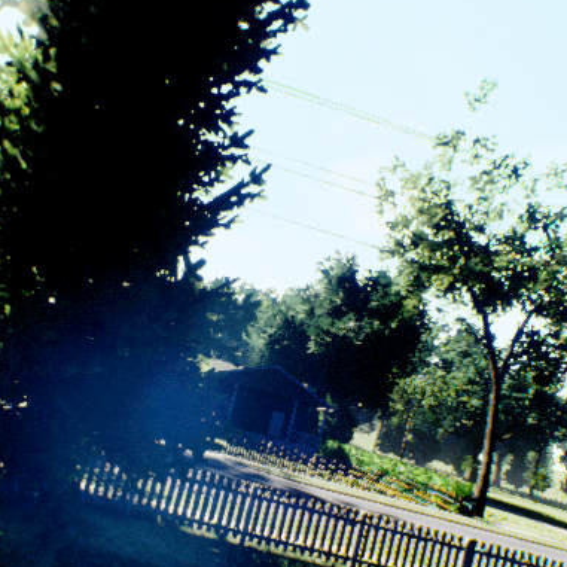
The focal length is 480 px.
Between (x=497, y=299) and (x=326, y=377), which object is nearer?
(x=497, y=299)

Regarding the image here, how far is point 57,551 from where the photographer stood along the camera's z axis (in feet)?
20.4

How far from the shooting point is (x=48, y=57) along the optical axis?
7.76 meters

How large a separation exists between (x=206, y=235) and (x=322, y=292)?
177 feet

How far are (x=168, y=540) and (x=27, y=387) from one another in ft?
12.8

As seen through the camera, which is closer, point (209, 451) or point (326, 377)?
point (209, 451)

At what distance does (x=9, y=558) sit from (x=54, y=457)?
1473 mm

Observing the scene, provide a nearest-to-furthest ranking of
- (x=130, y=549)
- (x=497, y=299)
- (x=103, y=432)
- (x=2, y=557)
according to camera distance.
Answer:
(x=2, y=557), (x=130, y=549), (x=103, y=432), (x=497, y=299)

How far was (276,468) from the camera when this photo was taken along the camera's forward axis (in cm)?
2476

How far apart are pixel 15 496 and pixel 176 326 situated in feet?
14.3

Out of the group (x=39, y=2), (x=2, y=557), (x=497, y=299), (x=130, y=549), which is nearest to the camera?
(x=2, y=557)

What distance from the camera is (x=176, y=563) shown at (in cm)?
718

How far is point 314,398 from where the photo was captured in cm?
3811

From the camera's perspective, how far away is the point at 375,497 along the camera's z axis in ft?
78.1

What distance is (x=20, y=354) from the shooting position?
684 centimetres

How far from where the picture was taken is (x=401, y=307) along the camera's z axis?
174 feet

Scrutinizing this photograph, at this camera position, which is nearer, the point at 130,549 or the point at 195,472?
the point at 130,549

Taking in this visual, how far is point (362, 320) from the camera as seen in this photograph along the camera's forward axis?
52824mm

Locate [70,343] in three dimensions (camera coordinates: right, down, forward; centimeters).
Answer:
(-347, 98, 728)

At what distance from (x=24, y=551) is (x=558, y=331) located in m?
33.3

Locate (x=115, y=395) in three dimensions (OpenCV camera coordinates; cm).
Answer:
(-341, 227, 903)

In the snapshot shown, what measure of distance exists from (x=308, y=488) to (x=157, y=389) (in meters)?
15.5

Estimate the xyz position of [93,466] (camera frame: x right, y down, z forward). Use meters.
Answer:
(-3.97, 3.82, 9.01)
